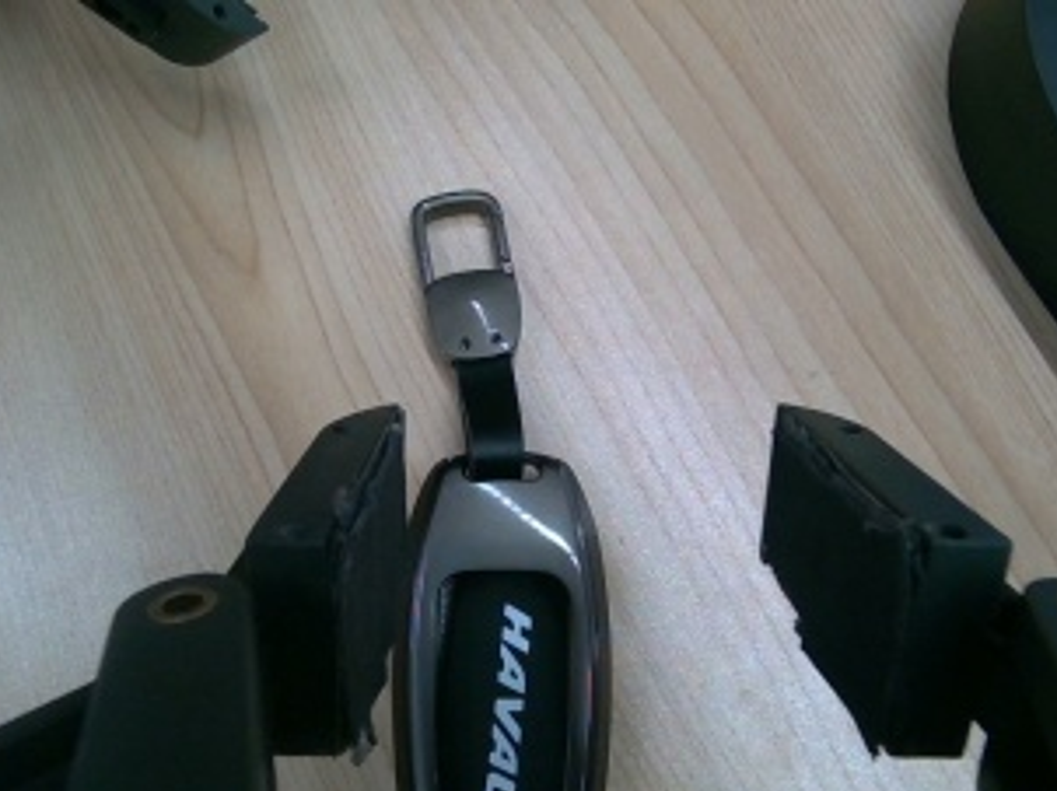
Find the metal clip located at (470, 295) in the camera frame (x right, y up, z forward) and report its coordinates in inches. -> [-0.5, 1.1, 6.6]
What is the 3D position of the gunmetal HAVAL key fob relative to the camera, given as x, y, z in inches with axes x right, y up, z forward? -> [-0.2, -2.1, 5.8]
